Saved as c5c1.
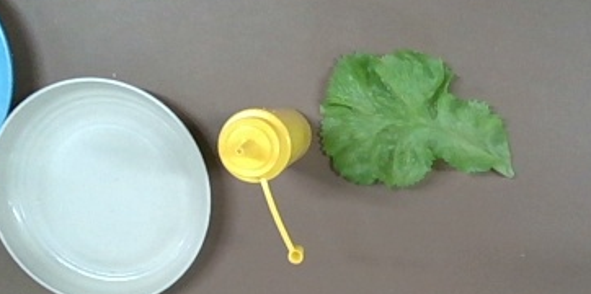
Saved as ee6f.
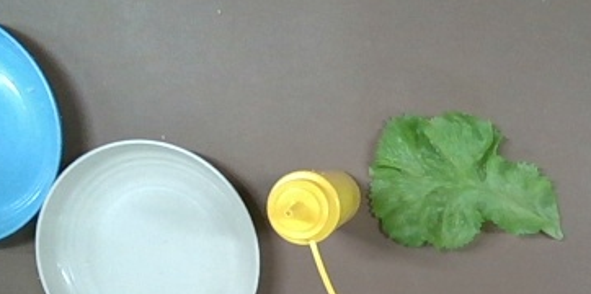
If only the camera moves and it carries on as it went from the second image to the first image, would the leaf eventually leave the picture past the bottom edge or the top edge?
the top edge
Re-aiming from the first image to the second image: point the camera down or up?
up
